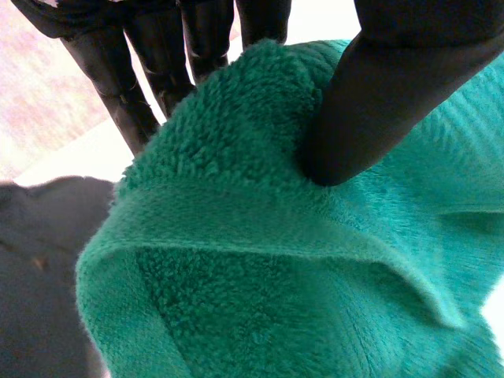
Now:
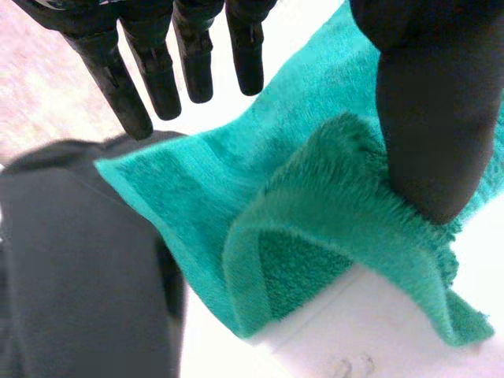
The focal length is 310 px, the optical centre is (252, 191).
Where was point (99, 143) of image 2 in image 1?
[27, 188]
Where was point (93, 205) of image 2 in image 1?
[22, 277]
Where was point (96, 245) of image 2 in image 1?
[23, 320]
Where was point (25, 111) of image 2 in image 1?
out of view
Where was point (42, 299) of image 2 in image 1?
out of view
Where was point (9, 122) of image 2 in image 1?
out of view
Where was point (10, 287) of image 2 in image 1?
out of view
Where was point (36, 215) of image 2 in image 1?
out of view
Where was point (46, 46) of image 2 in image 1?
out of view
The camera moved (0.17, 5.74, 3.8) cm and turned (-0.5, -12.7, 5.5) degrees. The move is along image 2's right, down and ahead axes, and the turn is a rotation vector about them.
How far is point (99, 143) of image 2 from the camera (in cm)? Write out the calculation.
In image 1: (27, 188)
Lens distortion: small
With the camera's turn undone = (27, 188) rotated by (0.5, 12.7, -5.5) degrees = (119, 202)
Shift in y = 202 - 143 = 59 px
Pixels from centre = 202 - 191 = 11 px
Depth = (focal length × move down - pixels from centre × move ahead) / shift = (310 × 5.74 - 11 × 3.8) / 59 = (1779.4 - 41.8) / 59 = 1737.6 / 59 = 29.5 cm
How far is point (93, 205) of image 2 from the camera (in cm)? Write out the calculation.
In image 1: (22, 277)
Lens distortion: small
With the camera's turn undone = (22, 277) rotated by (0.5, 12.7, -5.5) degrees = (123, 280)
Shift in y = 280 - 205 = 75 px
Pixels from centre = 280 - 191 = 89 px
Depth = (focal length × move down - pixels from centre × move ahead) / shift = (310 × 5.74 - 89 × 3.8) / 75 = (1779.4 - 338.2) / 75 = 1441.2 / 75 = 19.2 cm
